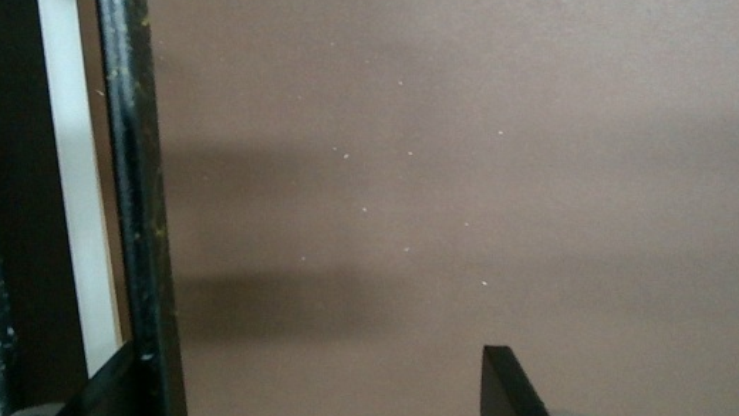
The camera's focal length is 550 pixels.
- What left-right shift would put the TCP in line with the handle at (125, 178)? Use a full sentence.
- The lateral offset of the handle at (125, 178) from the gripper fingertips is 42 millimetres to the left.
